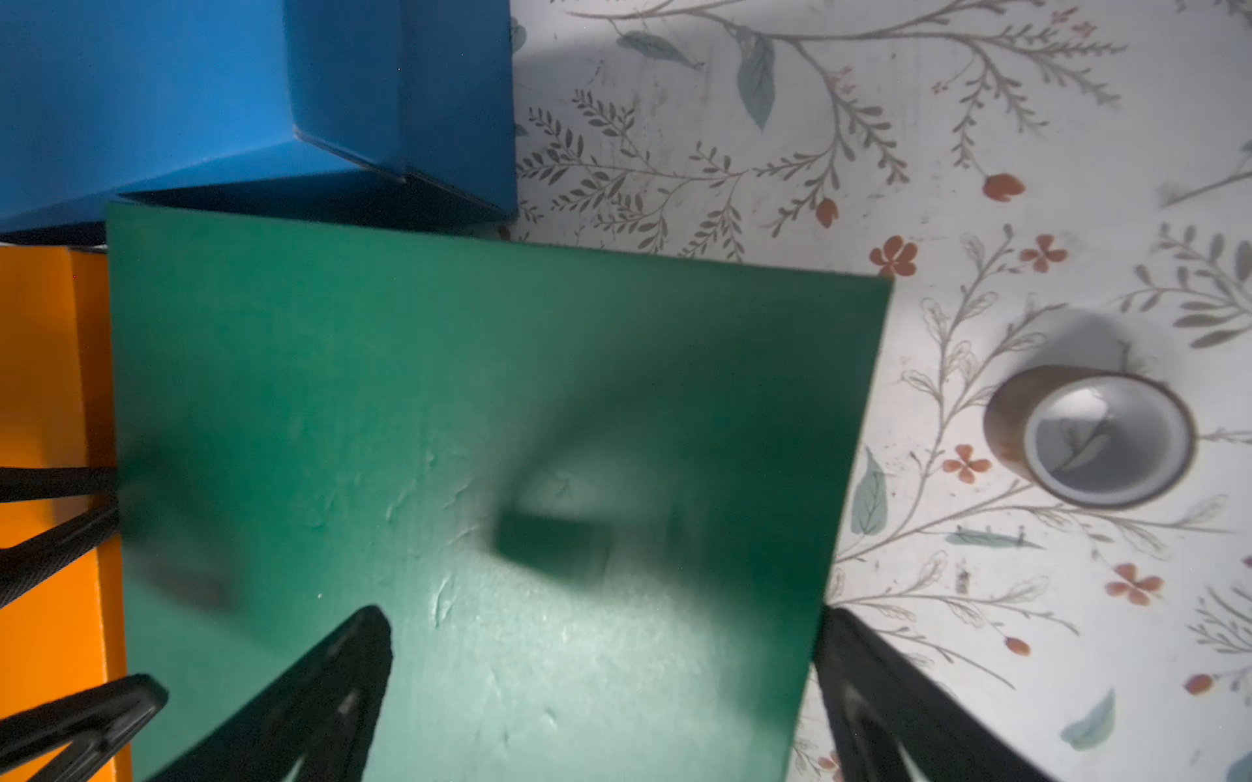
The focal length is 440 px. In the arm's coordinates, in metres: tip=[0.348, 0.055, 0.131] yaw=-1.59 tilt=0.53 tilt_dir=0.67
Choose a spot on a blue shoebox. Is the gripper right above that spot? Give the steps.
Blue shoebox: at (315, 109)
Going straight down, the gripper lands at: (618, 619)
Offset right in the picture ≈ -0.098 m
Offset up in the picture ≈ 0.124 m
Picture right, in the arm's axes = (cos(yaw), sin(yaw)) = (cos(-1.59), sin(-1.59)) = (-0.019, -1.000)
Picture up, in the arm's axes = (-sin(yaw), cos(yaw)) = (1.000, -0.019)
Move = offset right × picture right + offset up × picture up = -0.098 × (-0.019, -1.000) + 0.124 × (1.000, -0.019) = (0.126, 0.096) m
New position = tip + move = (0.348, 0.055) + (0.126, 0.096) = (0.474, 0.151) m
Distance to move = √(0.126² + 0.096²) = 0.158 m
Lined up (within 0.02 m)? 0.158 ≥ 0.02, so no
